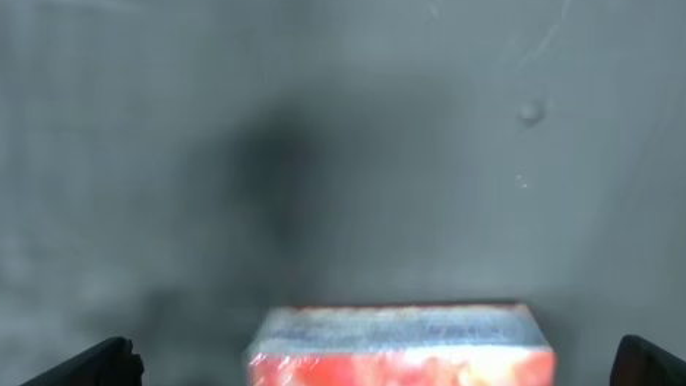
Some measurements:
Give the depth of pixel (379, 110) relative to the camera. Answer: 12.5 centimeters.
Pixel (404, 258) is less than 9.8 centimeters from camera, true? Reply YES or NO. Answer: NO.
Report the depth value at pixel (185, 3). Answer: 12.3 centimeters.
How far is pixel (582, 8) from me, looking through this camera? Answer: 11.4 centimeters.
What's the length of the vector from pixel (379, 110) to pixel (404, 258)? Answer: 4.1 centimeters.
